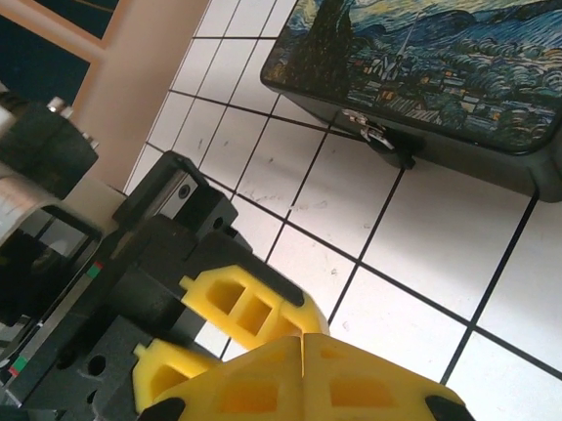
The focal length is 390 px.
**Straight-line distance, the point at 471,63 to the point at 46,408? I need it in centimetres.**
24.2cm.

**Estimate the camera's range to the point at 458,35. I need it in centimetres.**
21.4cm.

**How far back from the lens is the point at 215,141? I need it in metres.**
0.527m.

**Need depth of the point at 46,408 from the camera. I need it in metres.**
0.125m.

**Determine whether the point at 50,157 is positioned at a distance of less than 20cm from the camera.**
Yes.

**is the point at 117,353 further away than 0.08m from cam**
Yes.

